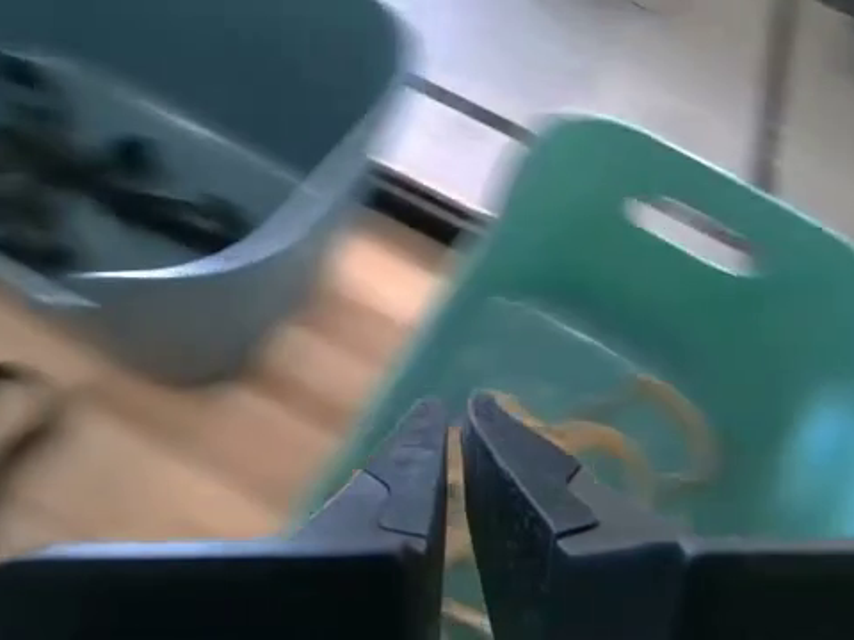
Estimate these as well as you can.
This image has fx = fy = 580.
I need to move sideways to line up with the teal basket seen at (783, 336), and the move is 17.1 centimeters to the right.
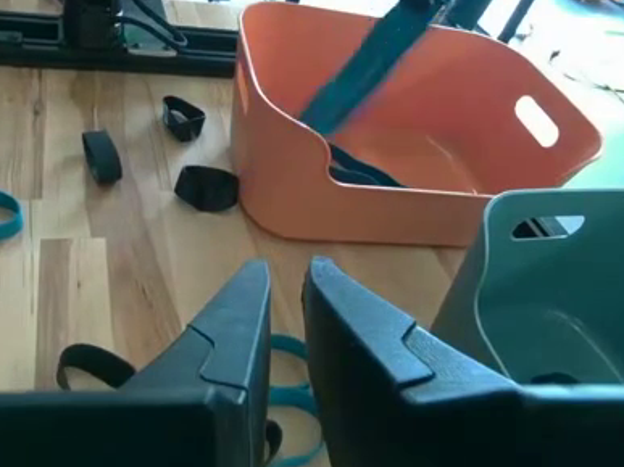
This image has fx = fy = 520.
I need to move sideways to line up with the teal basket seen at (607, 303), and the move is 25.8 centimeters to the right.
